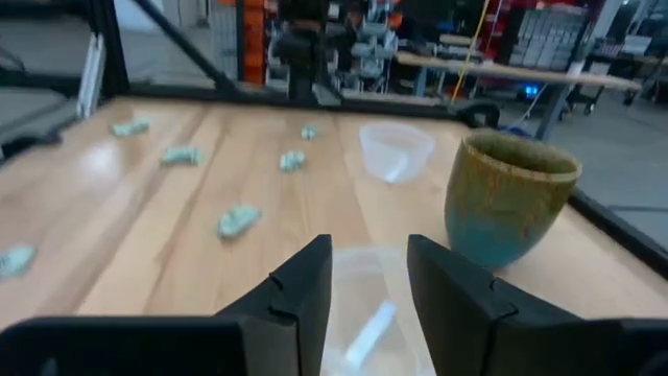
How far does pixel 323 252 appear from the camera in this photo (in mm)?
91

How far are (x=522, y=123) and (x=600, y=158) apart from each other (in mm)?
743

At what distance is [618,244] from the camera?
39.3 centimetres

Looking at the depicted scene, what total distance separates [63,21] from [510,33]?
8.235 feet

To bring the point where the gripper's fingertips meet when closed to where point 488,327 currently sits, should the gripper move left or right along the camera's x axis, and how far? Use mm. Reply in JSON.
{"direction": "right", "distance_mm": 17}

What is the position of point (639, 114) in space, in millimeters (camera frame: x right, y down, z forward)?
(4332, -1089, 4799)

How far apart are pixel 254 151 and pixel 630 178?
11.178 feet

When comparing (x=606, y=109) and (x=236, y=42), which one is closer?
(x=236, y=42)

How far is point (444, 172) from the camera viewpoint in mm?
514

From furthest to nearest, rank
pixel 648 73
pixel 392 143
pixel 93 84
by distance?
1. pixel 648 73
2. pixel 93 84
3. pixel 392 143

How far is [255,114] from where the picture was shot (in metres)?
0.66

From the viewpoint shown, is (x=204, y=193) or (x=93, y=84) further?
(x=93, y=84)

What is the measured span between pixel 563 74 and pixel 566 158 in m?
2.58

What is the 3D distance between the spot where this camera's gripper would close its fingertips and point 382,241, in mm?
245

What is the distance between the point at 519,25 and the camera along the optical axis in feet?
7.33

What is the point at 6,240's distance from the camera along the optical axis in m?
0.29

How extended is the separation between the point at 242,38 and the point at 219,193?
2.40 m

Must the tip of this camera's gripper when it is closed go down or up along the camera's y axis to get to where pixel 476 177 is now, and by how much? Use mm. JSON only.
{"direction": "up", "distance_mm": 30}

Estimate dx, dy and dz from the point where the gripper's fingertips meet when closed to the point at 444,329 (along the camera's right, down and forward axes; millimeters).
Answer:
(15, 14, -30)

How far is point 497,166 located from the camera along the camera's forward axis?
269mm

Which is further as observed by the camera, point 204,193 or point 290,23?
point 290,23

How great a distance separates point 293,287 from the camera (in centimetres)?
6.9

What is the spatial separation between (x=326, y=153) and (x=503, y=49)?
2387mm

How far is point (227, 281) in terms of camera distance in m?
0.28

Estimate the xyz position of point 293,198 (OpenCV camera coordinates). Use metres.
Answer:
(-0.049, 0.010, 0.402)

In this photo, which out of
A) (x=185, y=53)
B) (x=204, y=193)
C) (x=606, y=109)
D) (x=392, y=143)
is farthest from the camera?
(x=606, y=109)

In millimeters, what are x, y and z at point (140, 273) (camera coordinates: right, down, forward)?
(-160, 67, 275)
